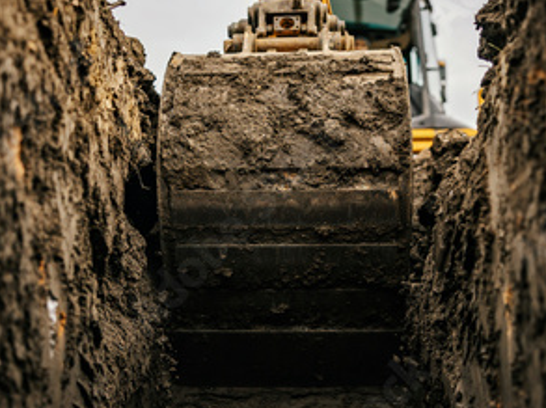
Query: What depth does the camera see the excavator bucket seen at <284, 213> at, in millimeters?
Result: I'd estimate 2609 millimeters.
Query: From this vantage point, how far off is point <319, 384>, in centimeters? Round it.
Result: Around 272 centimeters.
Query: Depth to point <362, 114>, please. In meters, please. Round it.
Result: About 2.64 meters from the camera.
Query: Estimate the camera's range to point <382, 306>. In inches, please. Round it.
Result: It's 105 inches away.
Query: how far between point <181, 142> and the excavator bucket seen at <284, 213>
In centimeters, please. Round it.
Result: Somewhere around 37 centimeters.
